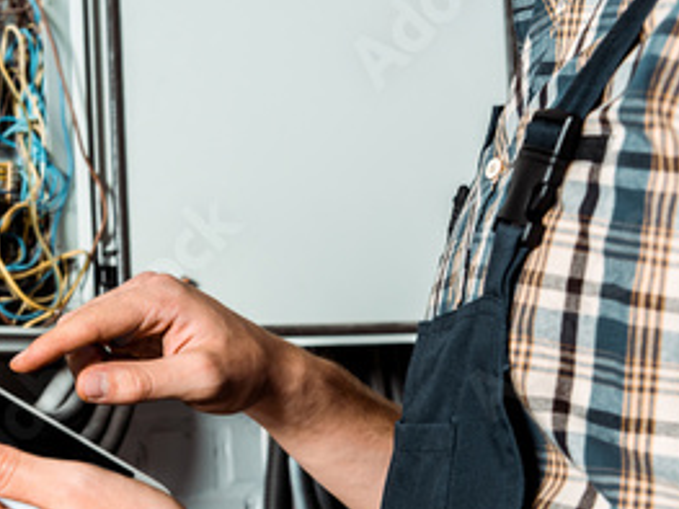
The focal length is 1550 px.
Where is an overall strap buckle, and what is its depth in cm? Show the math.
Location: (540, 166)
Edge pixels: (515, 223), (564, 112)
Size in the image = √((564 - 515)² + (223 - 112)²) = 121 px
True size ≈ 5.8 cm
Depth = focal length × true size / size in the image = 1550 × 5.8 / 121 = 74.3 cm
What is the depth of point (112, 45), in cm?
102.5
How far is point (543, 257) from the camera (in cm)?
73.8
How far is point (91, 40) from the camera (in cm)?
104.0
